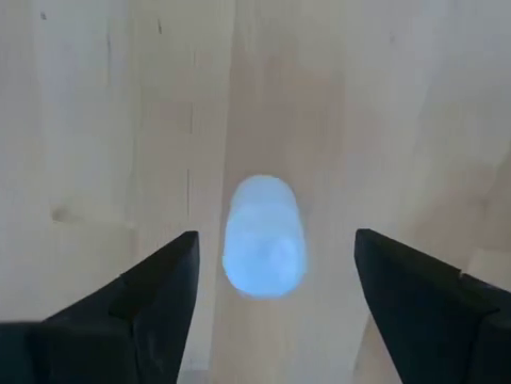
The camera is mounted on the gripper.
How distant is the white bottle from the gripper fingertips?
Approximately 20 mm.

